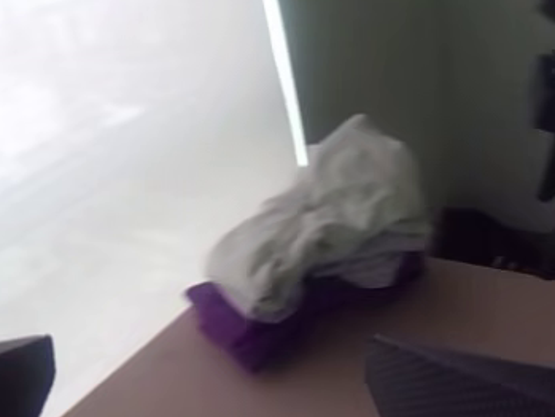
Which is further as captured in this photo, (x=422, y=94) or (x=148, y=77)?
(x=422, y=94)

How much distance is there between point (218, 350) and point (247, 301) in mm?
108

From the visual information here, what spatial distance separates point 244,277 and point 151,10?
488mm

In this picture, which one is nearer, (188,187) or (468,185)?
(188,187)

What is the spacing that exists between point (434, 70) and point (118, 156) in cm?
128.7

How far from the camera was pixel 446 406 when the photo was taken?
0.271 ft

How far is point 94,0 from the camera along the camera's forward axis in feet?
2.44

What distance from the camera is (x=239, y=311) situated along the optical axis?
2.112ft

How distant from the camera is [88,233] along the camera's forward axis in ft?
2.63

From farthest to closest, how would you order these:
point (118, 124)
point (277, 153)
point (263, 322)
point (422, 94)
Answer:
point (422, 94) → point (277, 153) → point (118, 124) → point (263, 322)

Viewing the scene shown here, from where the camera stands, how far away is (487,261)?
6.145 feet

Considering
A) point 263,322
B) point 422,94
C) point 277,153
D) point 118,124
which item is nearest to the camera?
point 263,322

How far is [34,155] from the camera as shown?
0.71 metres

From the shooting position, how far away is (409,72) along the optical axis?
160.6 centimetres

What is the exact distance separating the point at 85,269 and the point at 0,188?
19.9 centimetres

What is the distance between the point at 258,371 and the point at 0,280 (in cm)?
38.0

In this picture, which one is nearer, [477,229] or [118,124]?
[118,124]

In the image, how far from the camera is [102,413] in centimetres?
59.9

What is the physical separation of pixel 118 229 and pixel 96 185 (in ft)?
0.29

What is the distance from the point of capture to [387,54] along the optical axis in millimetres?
1477

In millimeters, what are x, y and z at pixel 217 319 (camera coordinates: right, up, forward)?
(-73, -137, 665)

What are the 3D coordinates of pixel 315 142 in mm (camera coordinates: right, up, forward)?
(87, 148, 1233)

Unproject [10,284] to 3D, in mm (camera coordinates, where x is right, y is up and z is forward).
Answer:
(-374, -107, 703)
